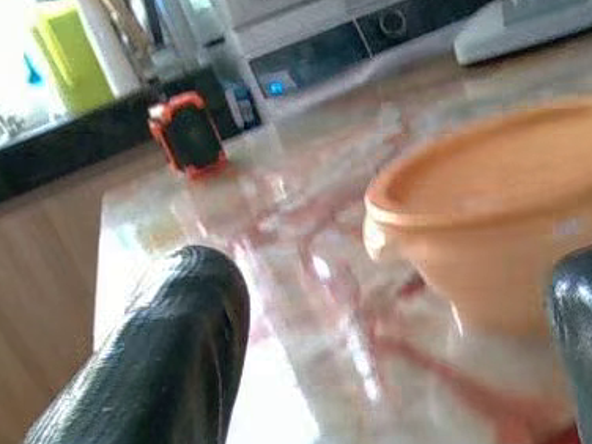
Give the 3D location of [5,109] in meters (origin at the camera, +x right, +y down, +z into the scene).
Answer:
(-0.648, -0.250, 1.514)

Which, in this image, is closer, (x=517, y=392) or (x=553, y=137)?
(x=517, y=392)

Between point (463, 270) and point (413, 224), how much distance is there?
0.03 metres

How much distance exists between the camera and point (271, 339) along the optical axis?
316 mm

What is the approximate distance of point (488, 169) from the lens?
29.6 cm

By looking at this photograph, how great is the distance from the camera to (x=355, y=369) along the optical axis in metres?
0.26

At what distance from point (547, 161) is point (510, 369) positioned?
0.337 feet

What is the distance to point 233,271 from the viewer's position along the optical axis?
99 mm

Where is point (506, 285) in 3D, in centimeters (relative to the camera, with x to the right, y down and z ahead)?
(7.8, 2.4, 23.0)

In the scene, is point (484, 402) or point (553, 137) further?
point (553, 137)

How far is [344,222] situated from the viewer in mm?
437

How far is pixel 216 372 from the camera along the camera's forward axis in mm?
82

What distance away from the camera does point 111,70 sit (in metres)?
1.26

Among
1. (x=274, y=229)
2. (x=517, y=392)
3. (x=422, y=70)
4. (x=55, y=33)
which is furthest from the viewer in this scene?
(x=55, y=33)

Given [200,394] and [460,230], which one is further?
[460,230]

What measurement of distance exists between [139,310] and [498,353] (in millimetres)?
183

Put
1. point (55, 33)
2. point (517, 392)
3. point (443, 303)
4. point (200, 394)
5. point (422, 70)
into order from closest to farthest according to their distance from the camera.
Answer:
point (200, 394), point (517, 392), point (443, 303), point (422, 70), point (55, 33)

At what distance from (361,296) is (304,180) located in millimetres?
269

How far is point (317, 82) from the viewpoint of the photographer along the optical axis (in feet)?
4.03

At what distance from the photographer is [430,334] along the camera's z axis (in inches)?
10.37

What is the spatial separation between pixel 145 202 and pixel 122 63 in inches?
23.53

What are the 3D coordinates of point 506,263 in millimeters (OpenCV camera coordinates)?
(75, 15, 224)

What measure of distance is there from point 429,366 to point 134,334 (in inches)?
7.33
